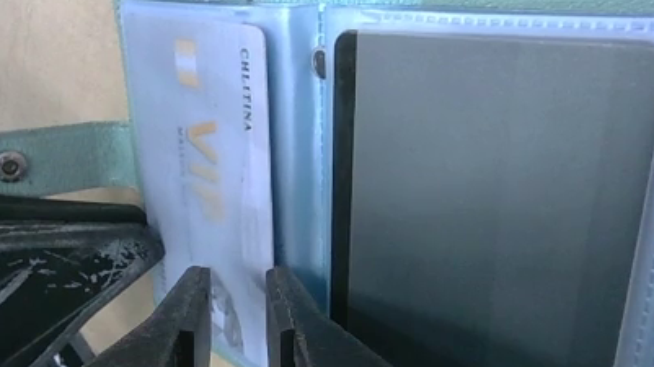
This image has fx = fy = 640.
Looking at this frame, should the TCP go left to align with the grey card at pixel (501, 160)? No.
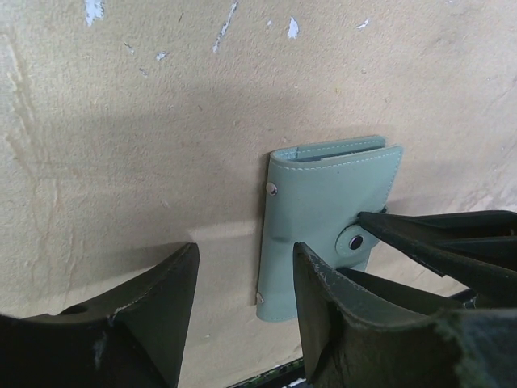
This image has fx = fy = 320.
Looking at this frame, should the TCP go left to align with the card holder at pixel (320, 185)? No.
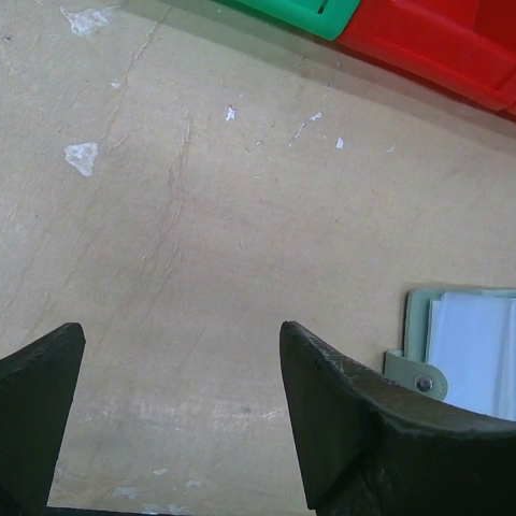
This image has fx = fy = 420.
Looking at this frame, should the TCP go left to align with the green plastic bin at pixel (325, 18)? No.
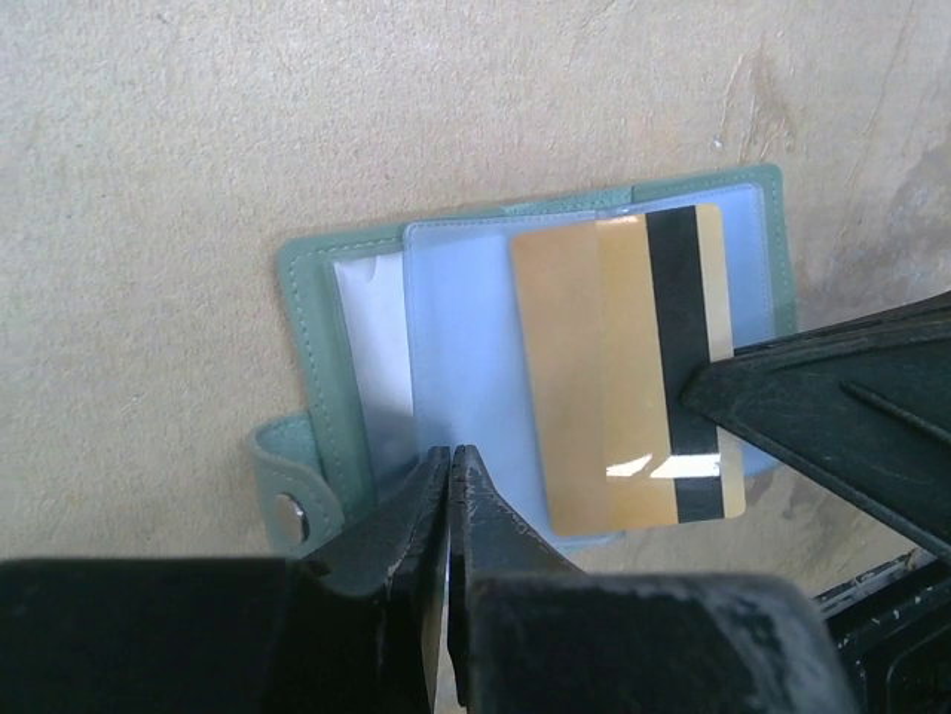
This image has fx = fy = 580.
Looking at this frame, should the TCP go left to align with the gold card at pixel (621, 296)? No.
